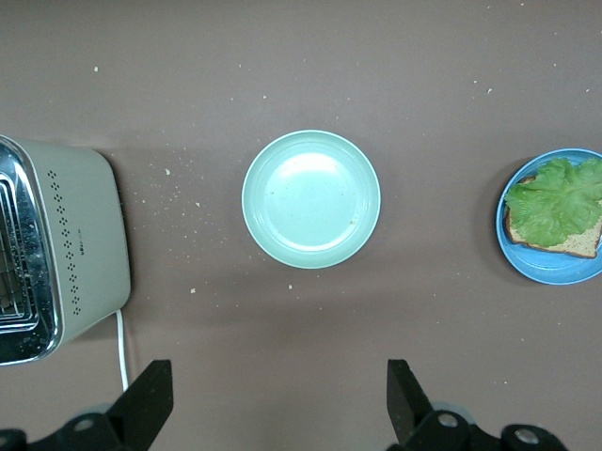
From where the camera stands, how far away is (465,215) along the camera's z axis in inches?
21.25

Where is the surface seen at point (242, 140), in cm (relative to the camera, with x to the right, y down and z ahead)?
(-9.0, -13.0, 52.9)

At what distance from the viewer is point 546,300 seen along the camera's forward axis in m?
0.56

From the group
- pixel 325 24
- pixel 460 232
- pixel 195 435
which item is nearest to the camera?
pixel 325 24

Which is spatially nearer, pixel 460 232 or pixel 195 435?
pixel 460 232

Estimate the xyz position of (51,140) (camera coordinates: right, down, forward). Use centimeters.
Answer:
(-37.3, -13.2, 53.2)

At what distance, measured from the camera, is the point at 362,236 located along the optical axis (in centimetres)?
53.1

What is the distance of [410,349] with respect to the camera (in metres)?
0.57

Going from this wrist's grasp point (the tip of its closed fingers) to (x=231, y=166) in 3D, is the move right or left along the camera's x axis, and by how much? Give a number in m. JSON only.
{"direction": "left", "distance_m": 0.095}

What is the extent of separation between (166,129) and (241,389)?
1.370 feet

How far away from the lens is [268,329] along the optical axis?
566 mm

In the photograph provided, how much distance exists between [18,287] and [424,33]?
59.0cm

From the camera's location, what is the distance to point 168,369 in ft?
0.50

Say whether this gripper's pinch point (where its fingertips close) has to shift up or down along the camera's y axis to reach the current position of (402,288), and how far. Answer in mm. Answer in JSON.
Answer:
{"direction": "down", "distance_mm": 28}

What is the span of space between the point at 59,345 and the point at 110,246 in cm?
14.2

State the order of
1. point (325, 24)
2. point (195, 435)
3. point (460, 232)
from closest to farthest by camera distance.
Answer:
point (325, 24)
point (460, 232)
point (195, 435)

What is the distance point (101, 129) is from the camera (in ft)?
1.74

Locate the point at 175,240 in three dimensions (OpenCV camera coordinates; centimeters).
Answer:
(-19.4, 1.6, 54.9)

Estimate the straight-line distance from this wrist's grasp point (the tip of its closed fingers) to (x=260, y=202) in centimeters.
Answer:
38.4

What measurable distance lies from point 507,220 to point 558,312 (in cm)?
17.6

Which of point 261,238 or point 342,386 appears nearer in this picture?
point 261,238

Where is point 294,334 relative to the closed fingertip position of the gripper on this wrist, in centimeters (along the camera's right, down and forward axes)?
(-0.4, 10.2, 40.2)

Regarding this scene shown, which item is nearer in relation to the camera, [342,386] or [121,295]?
[121,295]

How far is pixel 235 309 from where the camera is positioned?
562mm

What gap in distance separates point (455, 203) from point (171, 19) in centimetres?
48.6

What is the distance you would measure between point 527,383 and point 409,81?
1.649ft

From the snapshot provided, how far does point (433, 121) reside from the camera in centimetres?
52.3
